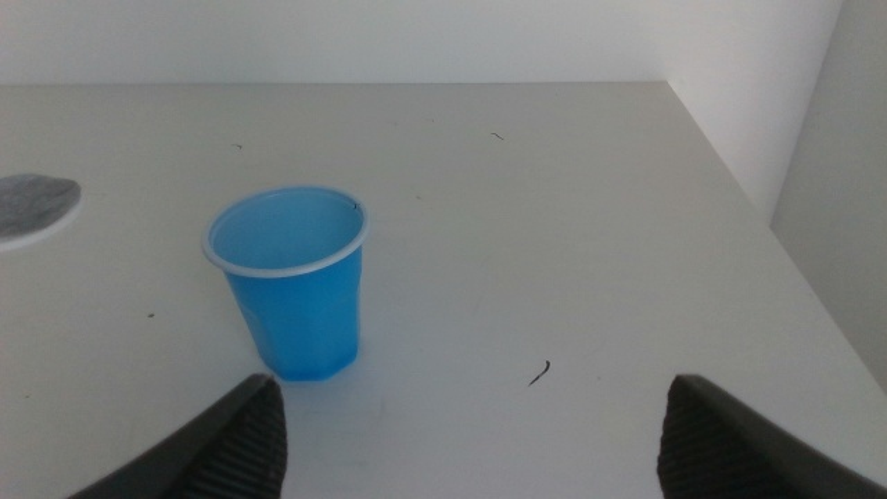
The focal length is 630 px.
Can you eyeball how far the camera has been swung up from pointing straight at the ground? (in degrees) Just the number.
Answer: 54
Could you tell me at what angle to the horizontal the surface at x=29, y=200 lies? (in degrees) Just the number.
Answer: 2
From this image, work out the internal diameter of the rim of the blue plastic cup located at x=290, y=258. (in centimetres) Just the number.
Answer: 6.4
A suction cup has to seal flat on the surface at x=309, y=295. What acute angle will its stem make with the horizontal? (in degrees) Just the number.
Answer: 9
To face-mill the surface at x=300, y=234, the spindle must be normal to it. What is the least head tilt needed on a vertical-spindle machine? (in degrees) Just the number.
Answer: 80
